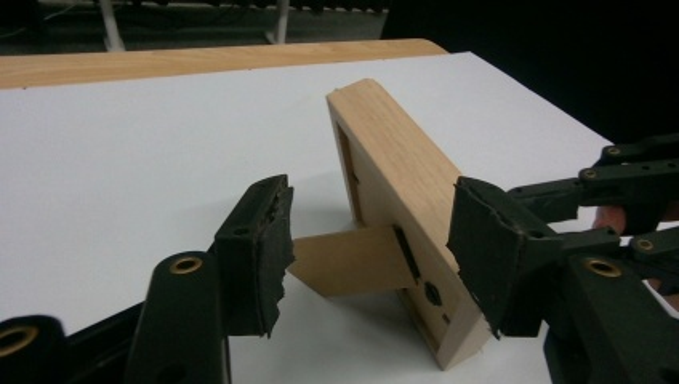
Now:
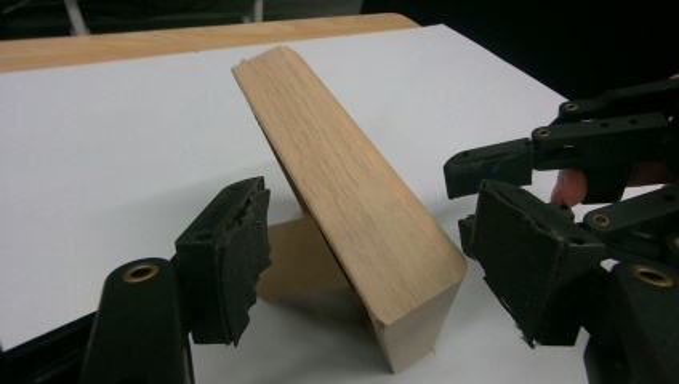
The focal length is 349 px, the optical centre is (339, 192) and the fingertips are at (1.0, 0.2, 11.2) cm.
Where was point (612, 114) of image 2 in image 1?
[652, 158]
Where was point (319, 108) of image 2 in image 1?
[408, 134]
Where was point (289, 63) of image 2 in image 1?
[377, 94]
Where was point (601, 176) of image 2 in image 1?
[639, 212]
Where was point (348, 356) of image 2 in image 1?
[401, 354]
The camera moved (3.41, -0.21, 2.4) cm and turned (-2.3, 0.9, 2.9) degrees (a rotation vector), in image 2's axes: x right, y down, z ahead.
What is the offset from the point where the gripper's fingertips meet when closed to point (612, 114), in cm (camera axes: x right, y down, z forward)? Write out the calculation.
Match in image 1: (652, 158)
Lens distortion: small
Without the rotation = (652, 158) rotated by (2.3, -0.9, -2.9) degrees = (642, 129)
Shift in x = 642 - 612 = 30 px
Pixels from centre = 642 - 339 = 303 px
Depth = (focal length · move right - pixels from centre · move ahead) / shift = (349 · 3.41 - 303 · 2.4) / 30 = (1190.09 - 727.2) / 30 = 462.89 / 30 = 15.4 cm
Right of the camera ≈ 12.2 cm
Down from the camera ≈ -3.5 cm
From the fingertips = (right, down, depth) - fingertips = (12.2, -3.5, 15.4) - (1.0, 0.2, 11.2) = (11.2, -3.7, 4.2) cm
Between the fingers? no
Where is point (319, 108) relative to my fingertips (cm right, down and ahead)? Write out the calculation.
Match in image 1: (408, 134)
Lens distortion: small
Without the rotation = (408, 134) rotated by (2.3, -0.9, -2.9) degrees = (399, 116)
Shift in x = 399 - 319 = 80 px
Pixels from centre = 399 - 339 = 60 px
Depth = (focal length · move right - pixels from centre · move ahead) / shift = (349 · 3.41 - 60 · 2.4) / 80 = (1190.09 - 144) / 80 = 1046.09 / 80 = 13.1 cm
Right of the camera = (x - centre x) · depth / focal length = (319 - 339) · 13.1 / 349 = -0.8 cm
Down from the camera = (y - centre y) · depth / focal length = (108 - 192) · 13.1 / 349 = -3.2 cm
From the fingertips = (right, down, depth) - fingertips = (-0.8, -3.2, 13.1) - (1.0, 0.2, 11.2) = (-1.8, -3.4, 1.9) cm
Between the fingers? no
